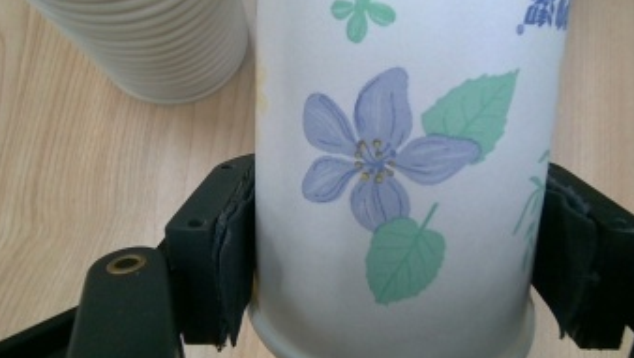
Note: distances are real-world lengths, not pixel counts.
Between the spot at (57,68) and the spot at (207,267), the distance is nineteen centimetres.
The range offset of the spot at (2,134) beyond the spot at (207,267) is thirteen centimetres.
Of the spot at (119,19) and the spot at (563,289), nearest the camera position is the spot at (563,289).
